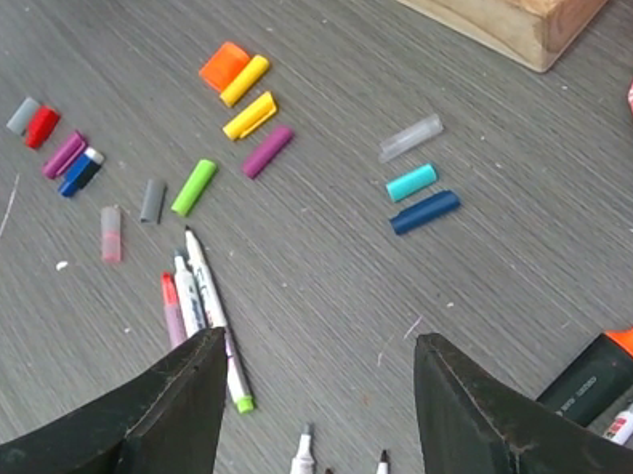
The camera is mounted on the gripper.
Report the depth value at the spot at pixel <622, 114>.
[A] 14.5 inches
[B] 6.6 inches
[C] 3.0 inches
Answer: A
What is the distance between the camera and the spot at pixel <193, 357>?
[A] 2.8 inches
[B] 4.8 inches
Answer: B
what is distance of the spot at pixel <385, 48> to the camera
[A] 10.1 inches
[B] 17.2 inches
Answer: B
